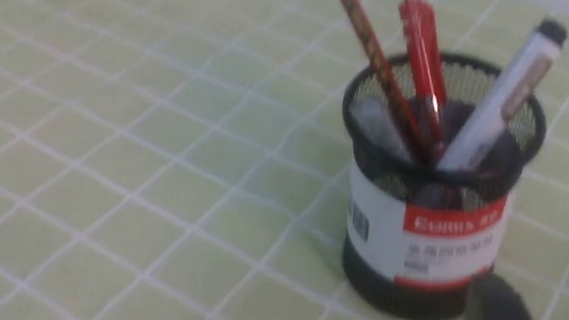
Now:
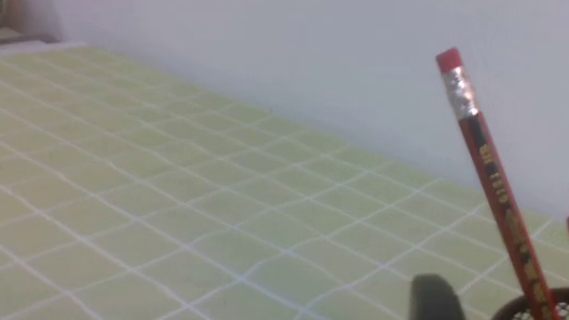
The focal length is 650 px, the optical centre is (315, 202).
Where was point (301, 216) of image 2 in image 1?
[239, 10]
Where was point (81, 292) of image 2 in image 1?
[78, 102]
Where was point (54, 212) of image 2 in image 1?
[34, 37]
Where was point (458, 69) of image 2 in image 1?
out of view
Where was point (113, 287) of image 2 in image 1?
[101, 94]
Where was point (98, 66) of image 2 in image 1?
out of view
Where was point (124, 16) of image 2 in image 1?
out of view
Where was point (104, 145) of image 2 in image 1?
out of view
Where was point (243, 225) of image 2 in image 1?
[192, 26]
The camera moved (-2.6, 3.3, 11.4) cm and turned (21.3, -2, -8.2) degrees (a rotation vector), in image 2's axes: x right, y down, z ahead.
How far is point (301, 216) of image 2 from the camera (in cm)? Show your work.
Match in image 1: (239, 10)
Lens distortion: small
With the camera's turn undone = (239, 10) rotated by (-21.3, 2, 8.2) degrees = (275, 250)
Disparity in y = 250 - 216 = 34 px
Pixels from centre = 250 - 202 = 48 px
Depth = (focal length * move down - pixels from centre * move ahead) / disparity = (650 * 3.3 - 48 * 11.4) / 34 = (2145 - 547.2) / 34 = 1597.8 / 34 = 47.0 cm
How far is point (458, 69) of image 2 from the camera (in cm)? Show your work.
Match in image 1: out of view, so can't triangulate
Depth ≈ 19.9 cm
